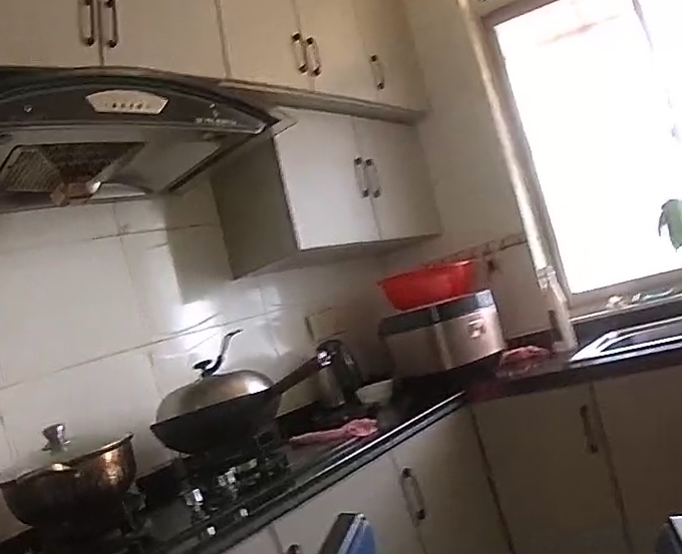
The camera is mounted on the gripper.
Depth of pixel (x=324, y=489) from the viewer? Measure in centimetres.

Pixel (x=324, y=489) sits about 117.3 cm away.

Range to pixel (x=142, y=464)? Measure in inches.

Somewhere near 58.3 in.

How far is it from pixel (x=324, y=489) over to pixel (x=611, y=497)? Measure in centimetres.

roughly 77.1 cm

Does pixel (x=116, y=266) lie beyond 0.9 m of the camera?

Yes.

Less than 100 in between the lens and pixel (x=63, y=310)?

Yes.

